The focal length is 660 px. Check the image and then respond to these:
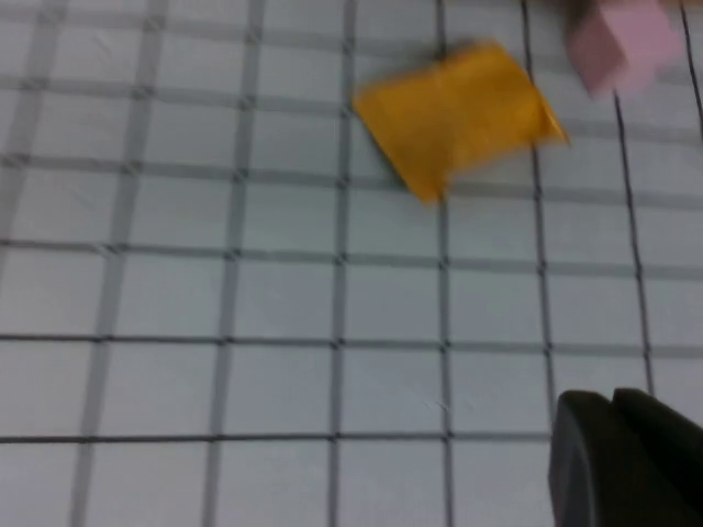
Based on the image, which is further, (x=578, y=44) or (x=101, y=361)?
(x=578, y=44)

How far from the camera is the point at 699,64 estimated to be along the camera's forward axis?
1.232 feet

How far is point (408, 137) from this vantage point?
1.082 ft

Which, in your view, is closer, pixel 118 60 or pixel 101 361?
pixel 101 361

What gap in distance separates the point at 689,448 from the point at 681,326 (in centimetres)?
25.4

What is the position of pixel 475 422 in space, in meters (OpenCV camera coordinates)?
(0.056, 0.066, 0.292)

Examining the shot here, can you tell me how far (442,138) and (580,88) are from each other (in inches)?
3.51

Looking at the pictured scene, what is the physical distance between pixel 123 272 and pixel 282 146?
0.313ft

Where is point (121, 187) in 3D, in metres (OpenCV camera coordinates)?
(-0.102, -0.039, 0.301)

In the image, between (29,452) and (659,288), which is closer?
(29,452)

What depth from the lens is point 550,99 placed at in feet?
1.161

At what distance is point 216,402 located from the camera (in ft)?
0.914

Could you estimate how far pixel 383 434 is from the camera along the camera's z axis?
0.285 meters

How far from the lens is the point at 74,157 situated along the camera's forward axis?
0.303 m

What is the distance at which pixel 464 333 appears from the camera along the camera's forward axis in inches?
11.88

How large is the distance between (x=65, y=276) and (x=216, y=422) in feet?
0.294

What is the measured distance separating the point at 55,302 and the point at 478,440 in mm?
189

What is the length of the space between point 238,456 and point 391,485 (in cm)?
6.5

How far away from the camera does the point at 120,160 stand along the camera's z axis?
0.306 m

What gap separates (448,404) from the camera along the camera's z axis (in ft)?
0.960

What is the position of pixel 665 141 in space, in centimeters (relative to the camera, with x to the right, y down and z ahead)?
(16.8, -7.0, 35.4)
